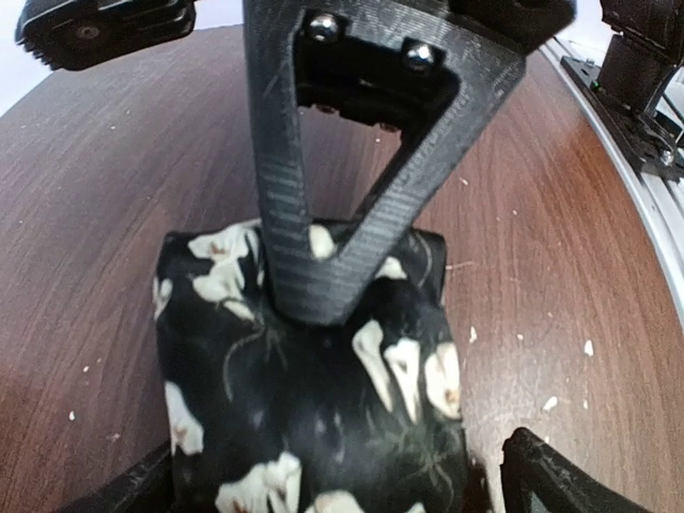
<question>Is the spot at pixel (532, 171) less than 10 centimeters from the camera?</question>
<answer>No.</answer>
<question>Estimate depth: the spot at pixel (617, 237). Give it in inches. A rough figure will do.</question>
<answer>6 inches, roughly.</answer>
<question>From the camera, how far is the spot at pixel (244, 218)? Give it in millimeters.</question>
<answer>Close to 168 millimeters.</answer>
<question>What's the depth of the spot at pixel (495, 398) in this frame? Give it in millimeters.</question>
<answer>Depth: 117 millimeters.</answer>
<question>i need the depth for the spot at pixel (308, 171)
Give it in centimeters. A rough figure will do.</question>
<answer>About 19 centimeters from the camera.</answer>
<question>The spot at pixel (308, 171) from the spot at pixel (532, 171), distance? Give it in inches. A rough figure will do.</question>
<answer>Close to 5 inches.</answer>
